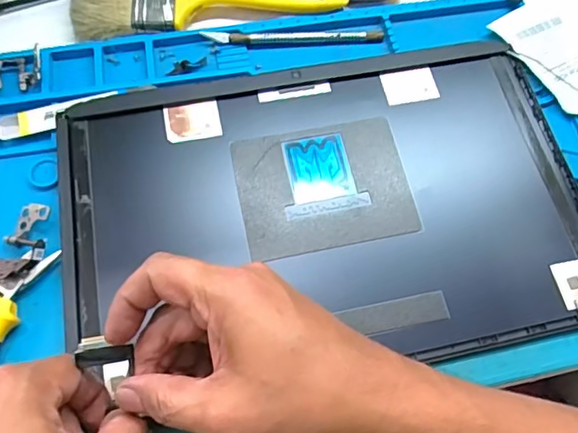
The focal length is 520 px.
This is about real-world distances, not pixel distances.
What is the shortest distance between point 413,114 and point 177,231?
20.1 centimetres

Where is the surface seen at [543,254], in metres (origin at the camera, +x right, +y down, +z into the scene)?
(0.180, 0.027, 0.358)

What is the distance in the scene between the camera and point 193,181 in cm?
38.1

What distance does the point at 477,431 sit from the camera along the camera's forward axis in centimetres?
24.2

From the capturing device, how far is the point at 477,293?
34.3 cm

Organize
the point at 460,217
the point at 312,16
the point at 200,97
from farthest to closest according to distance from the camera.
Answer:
the point at 312,16
the point at 200,97
the point at 460,217

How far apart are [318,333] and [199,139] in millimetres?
203

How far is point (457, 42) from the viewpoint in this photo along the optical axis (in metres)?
0.442

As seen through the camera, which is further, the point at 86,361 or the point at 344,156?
the point at 344,156

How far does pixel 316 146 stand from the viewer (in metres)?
0.391

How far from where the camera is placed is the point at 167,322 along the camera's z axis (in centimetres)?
27.9

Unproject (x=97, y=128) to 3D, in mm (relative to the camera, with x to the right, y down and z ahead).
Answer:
(-141, -66, 395)

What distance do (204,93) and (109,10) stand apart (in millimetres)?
113

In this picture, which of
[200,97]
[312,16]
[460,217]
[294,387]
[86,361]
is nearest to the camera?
[294,387]

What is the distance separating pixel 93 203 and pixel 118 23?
0.165 metres

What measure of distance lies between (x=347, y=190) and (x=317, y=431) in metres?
0.184

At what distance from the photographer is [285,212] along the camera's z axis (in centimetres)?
36.8

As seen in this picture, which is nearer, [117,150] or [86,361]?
[86,361]

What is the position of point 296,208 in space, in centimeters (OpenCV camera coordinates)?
(0.5, -0.6, 37.0)

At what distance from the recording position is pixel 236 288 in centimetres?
25.0

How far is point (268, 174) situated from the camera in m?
0.381

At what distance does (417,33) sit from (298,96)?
12.7cm

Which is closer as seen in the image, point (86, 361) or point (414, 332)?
point (86, 361)
